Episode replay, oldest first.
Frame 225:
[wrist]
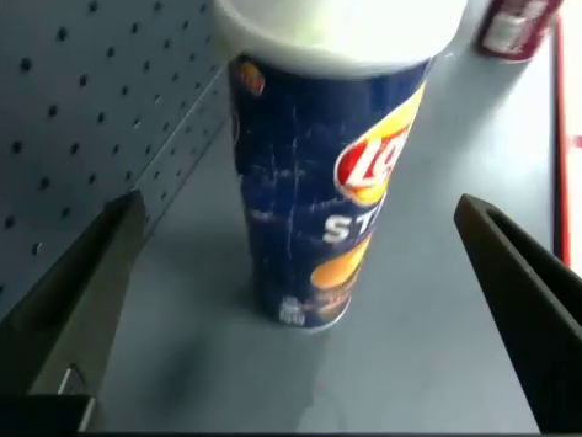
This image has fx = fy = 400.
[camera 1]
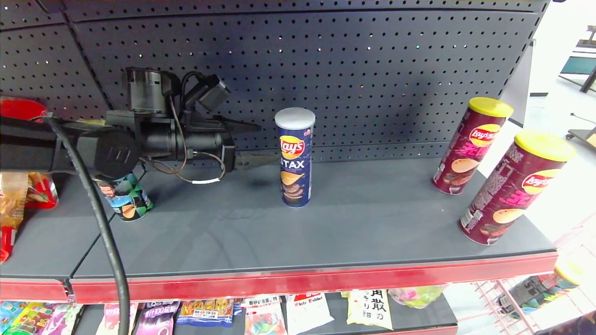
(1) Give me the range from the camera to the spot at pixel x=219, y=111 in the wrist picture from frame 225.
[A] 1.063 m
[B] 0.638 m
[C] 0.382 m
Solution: C
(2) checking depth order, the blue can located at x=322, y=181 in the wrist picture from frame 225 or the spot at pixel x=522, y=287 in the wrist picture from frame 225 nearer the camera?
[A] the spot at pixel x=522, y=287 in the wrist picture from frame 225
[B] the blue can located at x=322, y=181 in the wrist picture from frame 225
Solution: A
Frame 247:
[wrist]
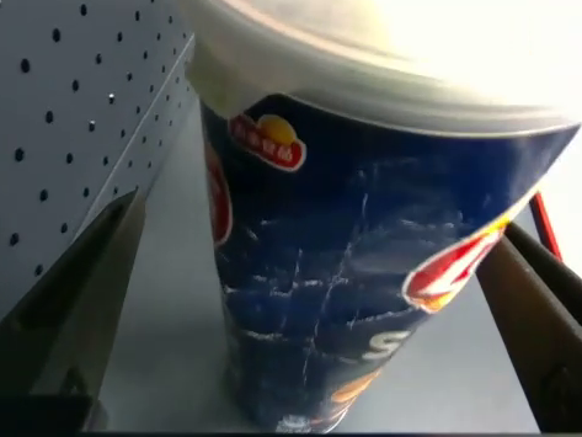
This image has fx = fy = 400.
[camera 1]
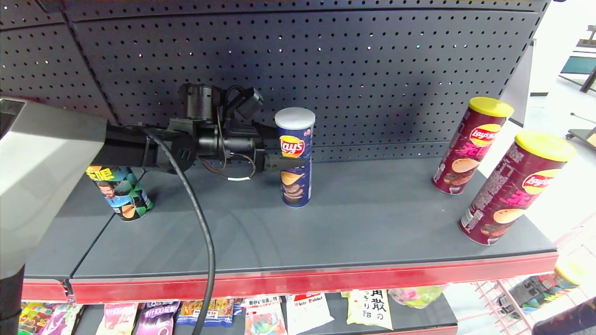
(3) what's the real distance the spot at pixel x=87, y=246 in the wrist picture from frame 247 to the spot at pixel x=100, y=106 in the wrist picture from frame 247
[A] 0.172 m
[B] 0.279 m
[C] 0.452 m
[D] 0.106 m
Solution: A
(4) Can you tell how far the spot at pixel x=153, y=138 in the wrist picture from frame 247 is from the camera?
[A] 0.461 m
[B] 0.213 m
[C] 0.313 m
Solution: C
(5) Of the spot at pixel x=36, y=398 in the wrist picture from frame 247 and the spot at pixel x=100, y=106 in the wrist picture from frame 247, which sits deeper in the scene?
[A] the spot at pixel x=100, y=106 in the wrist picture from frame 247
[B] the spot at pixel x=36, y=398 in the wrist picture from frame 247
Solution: A
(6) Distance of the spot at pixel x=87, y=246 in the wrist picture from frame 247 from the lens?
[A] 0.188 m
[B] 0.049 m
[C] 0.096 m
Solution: C
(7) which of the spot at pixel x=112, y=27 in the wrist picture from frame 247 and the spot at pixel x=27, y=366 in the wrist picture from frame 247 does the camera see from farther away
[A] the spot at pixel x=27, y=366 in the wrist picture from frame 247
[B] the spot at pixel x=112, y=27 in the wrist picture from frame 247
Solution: B
